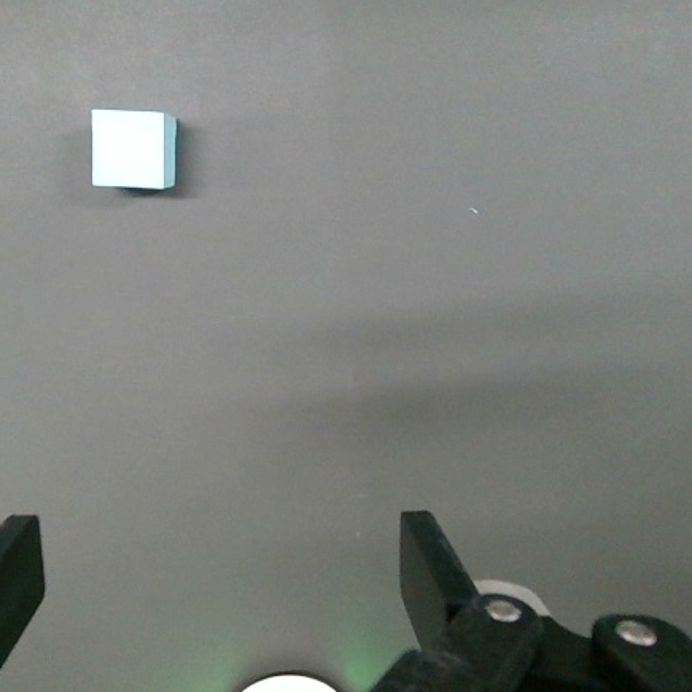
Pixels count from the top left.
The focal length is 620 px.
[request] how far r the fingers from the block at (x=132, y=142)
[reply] ~15.4 inches
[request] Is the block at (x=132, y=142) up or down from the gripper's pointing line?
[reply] up
